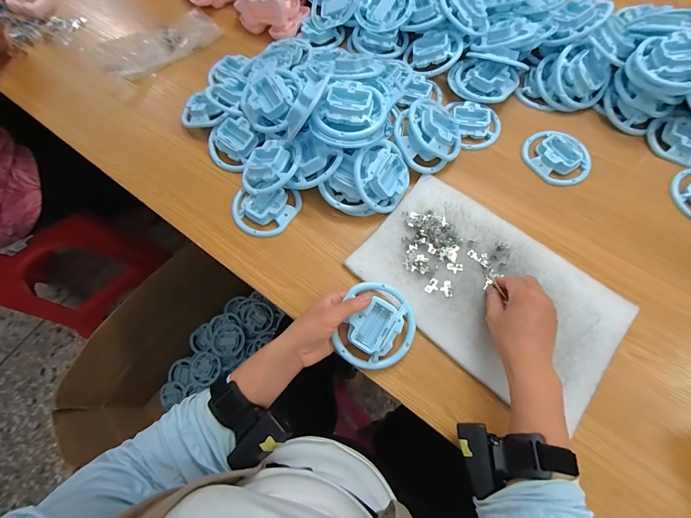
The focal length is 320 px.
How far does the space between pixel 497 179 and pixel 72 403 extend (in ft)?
3.353

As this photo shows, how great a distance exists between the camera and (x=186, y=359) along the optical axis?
3.434 feet

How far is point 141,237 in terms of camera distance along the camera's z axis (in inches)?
46.70

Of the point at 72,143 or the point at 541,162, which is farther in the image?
the point at 72,143

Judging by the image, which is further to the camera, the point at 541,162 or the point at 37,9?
the point at 37,9

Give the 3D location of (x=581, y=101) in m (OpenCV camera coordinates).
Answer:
(0.393, -0.264, 0.541)

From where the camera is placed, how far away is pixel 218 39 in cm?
64.0

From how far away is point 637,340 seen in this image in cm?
41.5

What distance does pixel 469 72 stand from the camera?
0.544 meters

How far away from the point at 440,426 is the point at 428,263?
0.201 metres

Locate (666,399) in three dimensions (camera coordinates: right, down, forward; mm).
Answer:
(390, 171, 394)

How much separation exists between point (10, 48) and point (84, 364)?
667 millimetres

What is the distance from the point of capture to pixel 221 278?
1.022m

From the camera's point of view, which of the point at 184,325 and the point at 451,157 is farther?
the point at 184,325

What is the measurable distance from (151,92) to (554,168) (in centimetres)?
70.6

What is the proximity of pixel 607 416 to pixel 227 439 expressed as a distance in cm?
44.5

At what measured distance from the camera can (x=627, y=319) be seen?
41.7 cm

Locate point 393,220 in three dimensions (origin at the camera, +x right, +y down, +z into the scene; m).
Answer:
(0.070, -0.057, 0.476)

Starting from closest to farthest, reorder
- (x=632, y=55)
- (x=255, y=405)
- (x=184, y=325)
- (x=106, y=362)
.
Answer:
1. (x=255, y=405)
2. (x=632, y=55)
3. (x=106, y=362)
4. (x=184, y=325)

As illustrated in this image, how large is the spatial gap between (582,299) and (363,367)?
30.1cm

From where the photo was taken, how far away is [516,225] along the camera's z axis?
47.1cm

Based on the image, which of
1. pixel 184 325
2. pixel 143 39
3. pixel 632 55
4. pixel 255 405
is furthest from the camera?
pixel 184 325

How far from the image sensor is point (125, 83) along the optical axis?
23.12 inches
